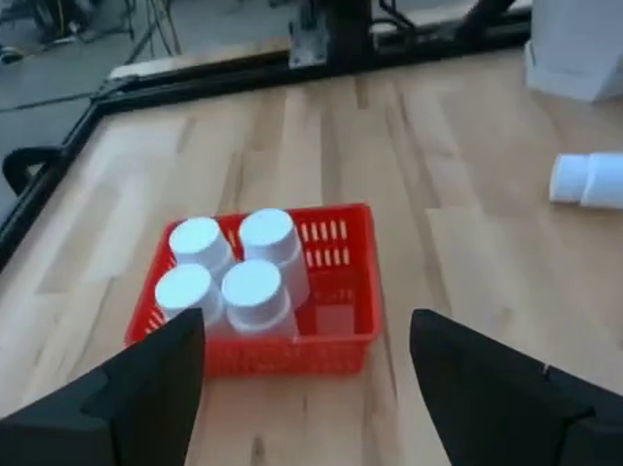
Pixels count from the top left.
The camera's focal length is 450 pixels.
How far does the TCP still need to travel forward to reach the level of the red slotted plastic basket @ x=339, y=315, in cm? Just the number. 18.9
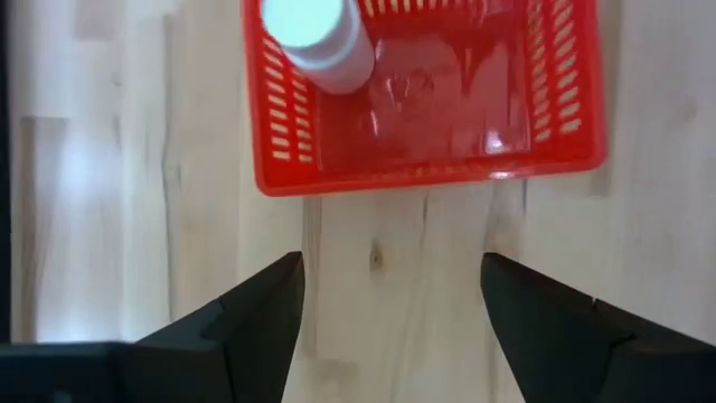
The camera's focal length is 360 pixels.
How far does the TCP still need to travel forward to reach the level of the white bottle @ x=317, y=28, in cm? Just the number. 6.7
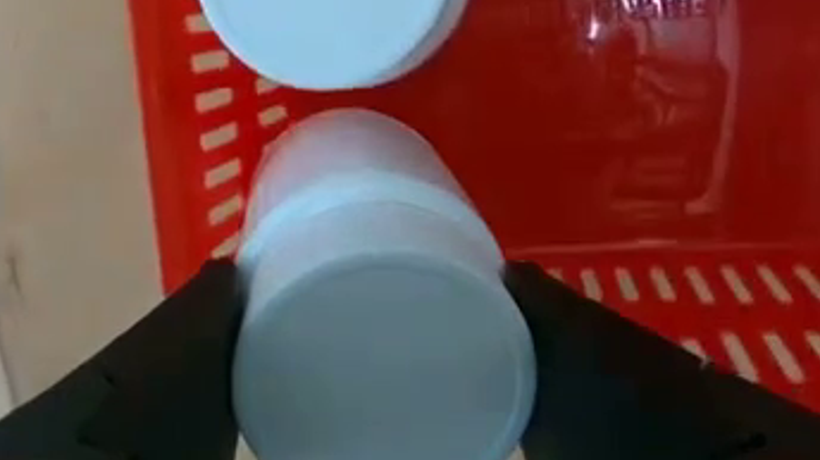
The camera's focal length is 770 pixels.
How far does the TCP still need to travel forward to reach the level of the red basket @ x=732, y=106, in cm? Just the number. 5.9
